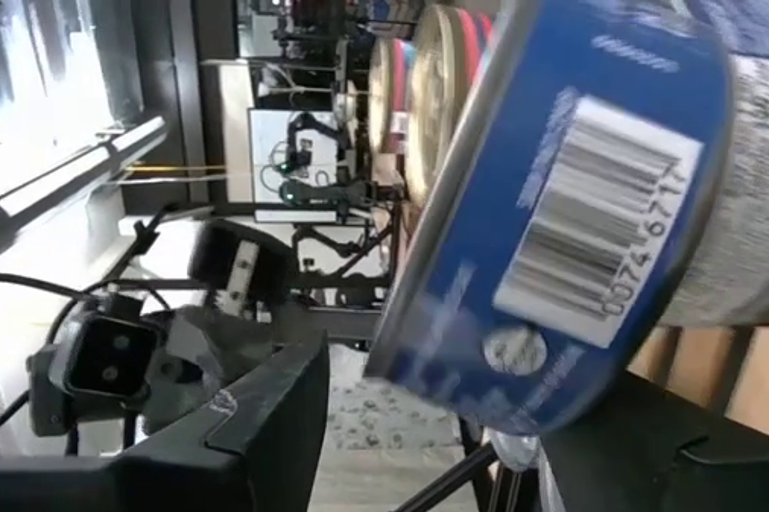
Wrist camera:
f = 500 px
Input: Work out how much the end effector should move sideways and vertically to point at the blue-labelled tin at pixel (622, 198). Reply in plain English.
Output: Move 2.0 cm right and 4.2 cm up to align with the blue-labelled tin at pixel (622, 198).
